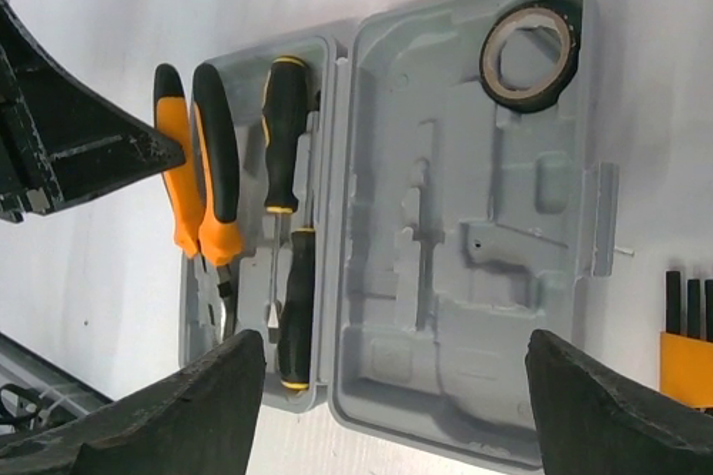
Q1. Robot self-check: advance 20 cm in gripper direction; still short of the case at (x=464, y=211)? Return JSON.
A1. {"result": false}

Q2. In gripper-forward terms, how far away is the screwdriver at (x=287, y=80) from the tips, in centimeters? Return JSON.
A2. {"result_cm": 19.1}

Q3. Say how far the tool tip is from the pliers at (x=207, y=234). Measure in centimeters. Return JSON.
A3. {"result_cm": 19.5}

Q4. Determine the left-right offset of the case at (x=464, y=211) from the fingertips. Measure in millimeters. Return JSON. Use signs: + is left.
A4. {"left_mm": -31}

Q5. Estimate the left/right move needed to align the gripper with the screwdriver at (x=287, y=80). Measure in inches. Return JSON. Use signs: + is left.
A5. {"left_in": 2.3}

